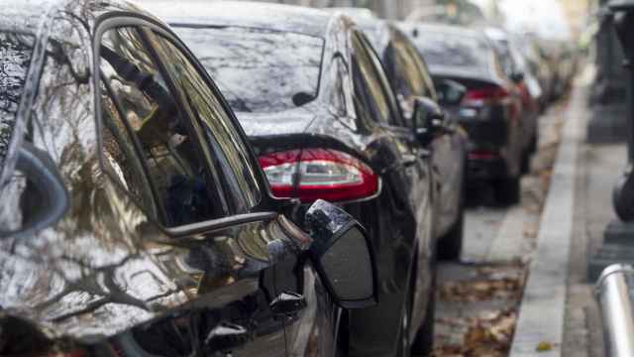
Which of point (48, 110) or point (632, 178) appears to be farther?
point (632, 178)

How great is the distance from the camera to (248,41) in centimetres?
1469

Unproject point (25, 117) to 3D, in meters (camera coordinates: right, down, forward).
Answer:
(-0.48, -0.10, 5.60)

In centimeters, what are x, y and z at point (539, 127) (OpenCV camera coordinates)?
(395, -91, 6104)

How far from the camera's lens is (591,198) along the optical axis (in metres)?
31.4

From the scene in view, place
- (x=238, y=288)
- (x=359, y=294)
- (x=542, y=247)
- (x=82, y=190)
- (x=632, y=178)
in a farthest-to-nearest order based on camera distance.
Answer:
(x=542, y=247) > (x=632, y=178) > (x=359, y=294) > (x=238, y=288) > (x=82, y=190)

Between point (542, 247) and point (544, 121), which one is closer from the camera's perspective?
point (542, 247)

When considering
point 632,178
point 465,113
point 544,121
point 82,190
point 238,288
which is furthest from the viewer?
point 544,121

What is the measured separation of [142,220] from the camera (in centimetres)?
579

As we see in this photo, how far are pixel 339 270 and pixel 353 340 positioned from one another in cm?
358

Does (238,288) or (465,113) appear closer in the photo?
(238,288)

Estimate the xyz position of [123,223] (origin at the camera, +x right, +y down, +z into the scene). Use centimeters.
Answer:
(-32, 7, 561)

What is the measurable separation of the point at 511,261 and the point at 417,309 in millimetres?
9206

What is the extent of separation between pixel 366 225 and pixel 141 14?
5659 mm

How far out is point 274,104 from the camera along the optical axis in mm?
13660

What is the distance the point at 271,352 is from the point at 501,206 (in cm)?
2420

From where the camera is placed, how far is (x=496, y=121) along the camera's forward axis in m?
29.6

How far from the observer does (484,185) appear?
3261 cm

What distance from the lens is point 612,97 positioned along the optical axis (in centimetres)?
4507

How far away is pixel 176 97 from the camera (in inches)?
293

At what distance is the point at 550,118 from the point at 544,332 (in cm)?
5186

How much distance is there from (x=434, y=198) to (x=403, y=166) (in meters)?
2.61

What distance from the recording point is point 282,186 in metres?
12.5
